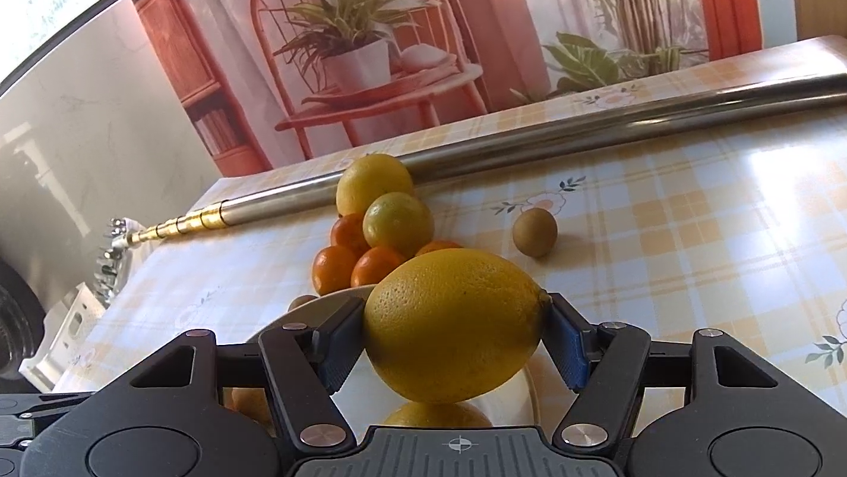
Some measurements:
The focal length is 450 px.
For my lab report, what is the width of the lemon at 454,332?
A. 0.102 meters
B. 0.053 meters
B
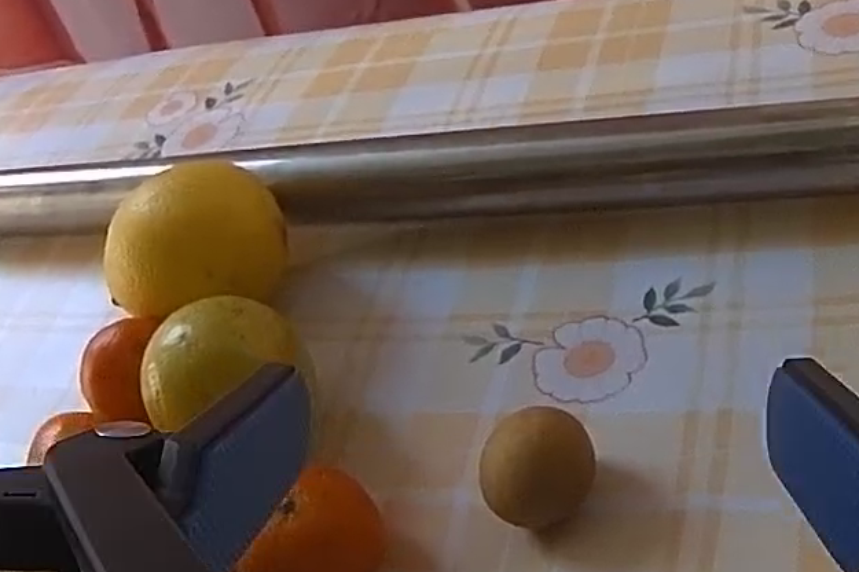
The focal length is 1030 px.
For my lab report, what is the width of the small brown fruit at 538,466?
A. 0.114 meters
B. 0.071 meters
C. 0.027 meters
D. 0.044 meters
C
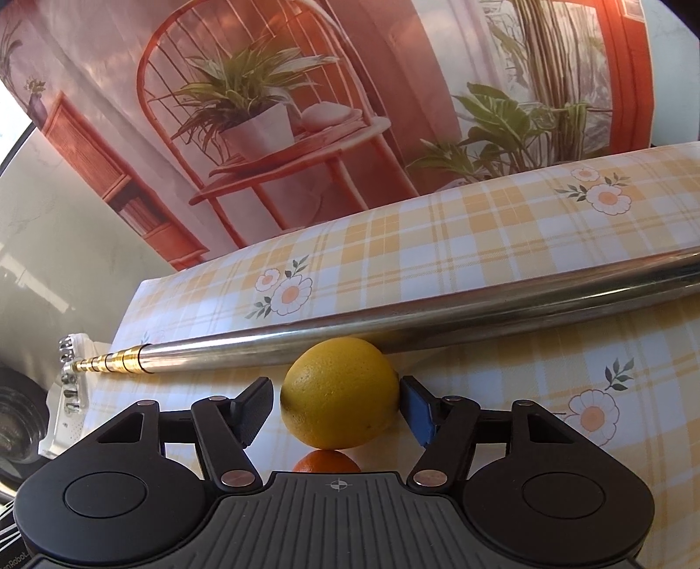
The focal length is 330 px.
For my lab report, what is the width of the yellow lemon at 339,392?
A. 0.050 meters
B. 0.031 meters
A
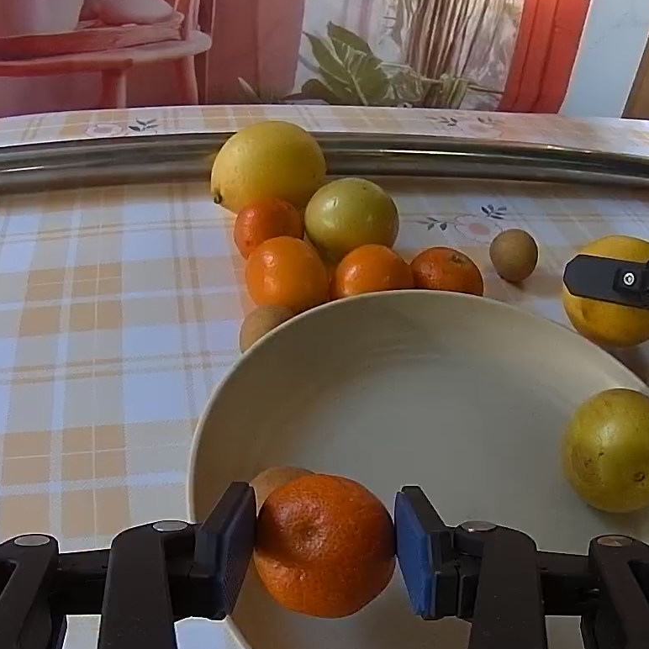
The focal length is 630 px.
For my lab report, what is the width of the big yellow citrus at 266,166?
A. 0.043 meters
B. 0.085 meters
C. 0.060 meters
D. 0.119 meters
C
